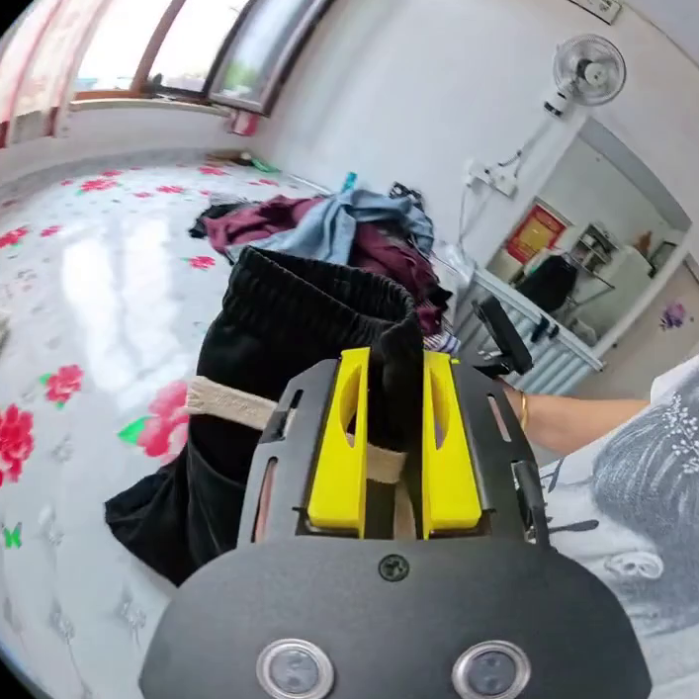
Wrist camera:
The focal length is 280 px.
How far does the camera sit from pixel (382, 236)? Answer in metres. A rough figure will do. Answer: 0.81 metres
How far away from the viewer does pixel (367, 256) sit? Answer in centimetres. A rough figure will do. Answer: 78 centimetres
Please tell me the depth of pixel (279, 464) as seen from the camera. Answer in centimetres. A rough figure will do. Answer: 8 centimetres
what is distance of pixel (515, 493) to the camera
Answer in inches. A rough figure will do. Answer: 2 inches
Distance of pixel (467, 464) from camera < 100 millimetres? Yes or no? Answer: yes
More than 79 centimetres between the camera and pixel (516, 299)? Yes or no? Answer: yes
